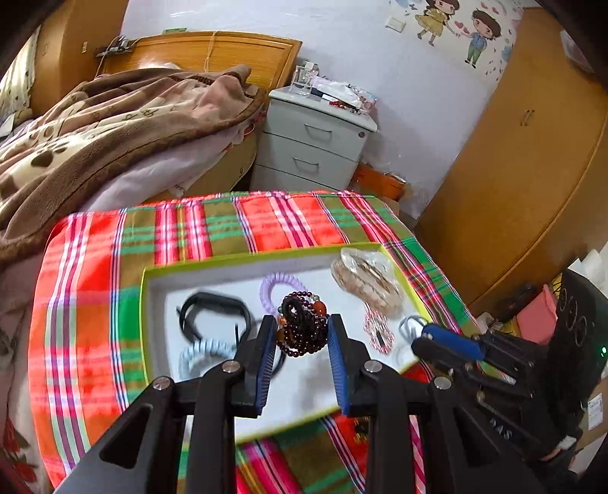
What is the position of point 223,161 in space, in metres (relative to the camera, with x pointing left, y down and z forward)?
(0.239, -0.310, 0.651)

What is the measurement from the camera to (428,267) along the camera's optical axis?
344 mm

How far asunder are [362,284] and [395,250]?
0.453 ft

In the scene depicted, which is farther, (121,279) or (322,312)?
(121,279)

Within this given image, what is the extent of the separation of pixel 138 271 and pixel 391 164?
1.137 m

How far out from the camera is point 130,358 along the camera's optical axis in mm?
147

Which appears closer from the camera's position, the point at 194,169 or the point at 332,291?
the point at 332,291

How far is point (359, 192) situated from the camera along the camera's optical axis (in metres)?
1.058

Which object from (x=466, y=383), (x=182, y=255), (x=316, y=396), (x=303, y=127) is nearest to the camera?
(x=466, y=383)

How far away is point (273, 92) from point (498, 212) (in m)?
0.987

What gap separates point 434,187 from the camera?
48.59 inches

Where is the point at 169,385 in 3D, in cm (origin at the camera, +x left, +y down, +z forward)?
(4.6, 4.4, 6.4)

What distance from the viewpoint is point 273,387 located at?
17.2 centimetres

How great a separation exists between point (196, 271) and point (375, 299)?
0.185 meters

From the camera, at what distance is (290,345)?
12.5 cm

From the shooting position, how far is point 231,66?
33.37 inches

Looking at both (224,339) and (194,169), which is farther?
(194,169)

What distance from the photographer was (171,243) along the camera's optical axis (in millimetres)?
234

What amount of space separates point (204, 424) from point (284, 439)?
0.137 meters

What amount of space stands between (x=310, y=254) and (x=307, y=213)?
0.101 metres

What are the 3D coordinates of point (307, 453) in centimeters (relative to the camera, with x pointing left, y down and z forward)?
(-0.6, 15.5, 14.2)

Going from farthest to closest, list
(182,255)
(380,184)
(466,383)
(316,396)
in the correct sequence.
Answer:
(380,184) > (182,255) > (316,396) > (466,383)

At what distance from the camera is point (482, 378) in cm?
10.1
